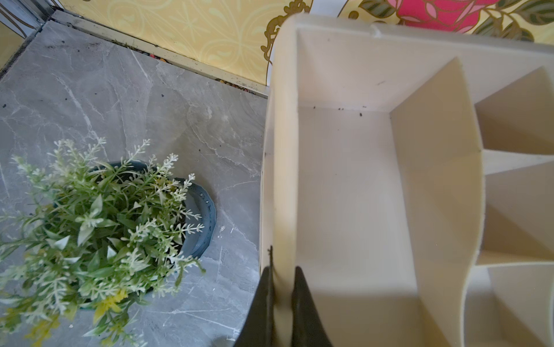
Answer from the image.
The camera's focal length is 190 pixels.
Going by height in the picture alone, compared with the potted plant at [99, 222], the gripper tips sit lower.
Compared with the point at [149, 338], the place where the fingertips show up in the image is higher.
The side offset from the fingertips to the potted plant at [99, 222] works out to 4.9 inches to the left.
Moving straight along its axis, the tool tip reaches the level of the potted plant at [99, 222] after 1.6 inches.
